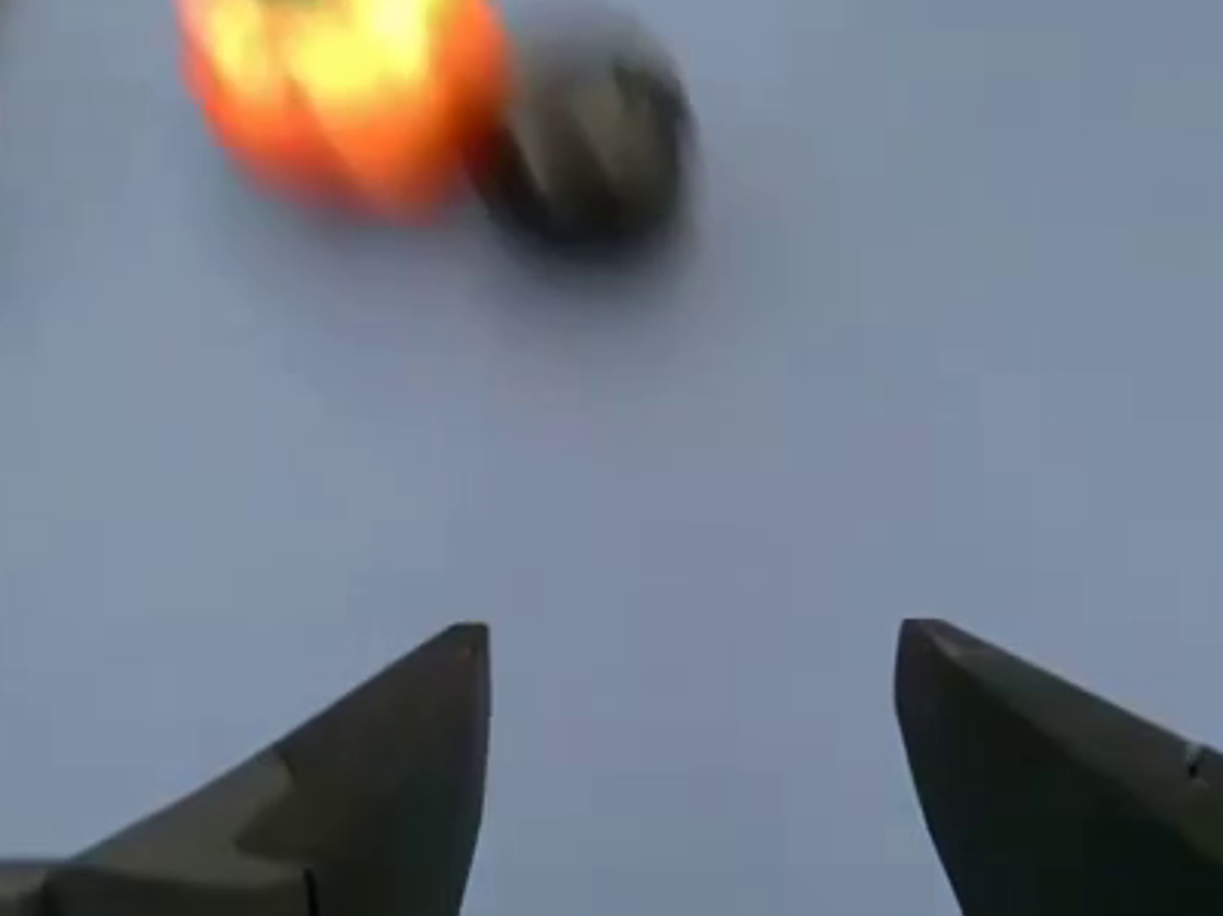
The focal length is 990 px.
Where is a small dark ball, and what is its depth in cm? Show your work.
Location: (580, 166)
Edge pixels: (572, 253), (596, 37)
Span in pixels = √((596 − 572)² + (253 − 37)²) = 217 px
Real span ≈ 5.3 cm
Distance from the camera = focal length × real span / span in pixels = 990 × 5.3 / 217 = 24.2 cm
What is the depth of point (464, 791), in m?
0.090
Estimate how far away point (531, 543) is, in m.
0.250
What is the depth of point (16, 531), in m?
0.267
